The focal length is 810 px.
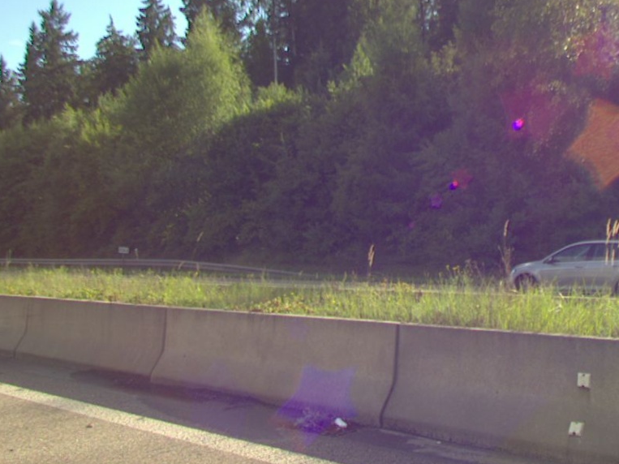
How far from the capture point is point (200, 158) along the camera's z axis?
46112mm

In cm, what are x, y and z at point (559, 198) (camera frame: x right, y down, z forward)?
(923, -122, 2921)

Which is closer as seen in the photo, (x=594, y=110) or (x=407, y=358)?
(x=407, y=358)

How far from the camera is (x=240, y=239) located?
1710 inches

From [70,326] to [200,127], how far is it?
36230mm

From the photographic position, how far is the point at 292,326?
7.79 metres

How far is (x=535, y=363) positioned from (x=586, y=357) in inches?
16.5

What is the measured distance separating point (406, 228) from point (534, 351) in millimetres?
30624

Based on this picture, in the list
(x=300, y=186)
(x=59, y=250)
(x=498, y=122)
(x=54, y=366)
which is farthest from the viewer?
(x=59, y=250)

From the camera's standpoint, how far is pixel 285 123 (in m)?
44.5

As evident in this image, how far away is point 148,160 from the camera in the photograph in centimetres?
4619

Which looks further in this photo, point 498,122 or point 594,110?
point 498,122

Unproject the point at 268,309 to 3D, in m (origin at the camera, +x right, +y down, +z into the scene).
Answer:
(-0.41, 0.77, 8.29)

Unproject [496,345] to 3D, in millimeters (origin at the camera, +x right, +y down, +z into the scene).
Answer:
(1420, 837, 6038)

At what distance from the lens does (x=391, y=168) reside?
36.2 metres

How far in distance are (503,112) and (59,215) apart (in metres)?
35.6

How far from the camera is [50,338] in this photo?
36.8 ft

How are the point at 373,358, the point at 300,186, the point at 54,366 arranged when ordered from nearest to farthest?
the point at 373,358, the point at 54,366, the point at 300,186

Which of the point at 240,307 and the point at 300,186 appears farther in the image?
the point at 300,186

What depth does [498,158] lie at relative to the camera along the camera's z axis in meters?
31.4

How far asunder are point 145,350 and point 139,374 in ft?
1.18

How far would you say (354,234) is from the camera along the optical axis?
3831 cm

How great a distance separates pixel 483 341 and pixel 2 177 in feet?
205
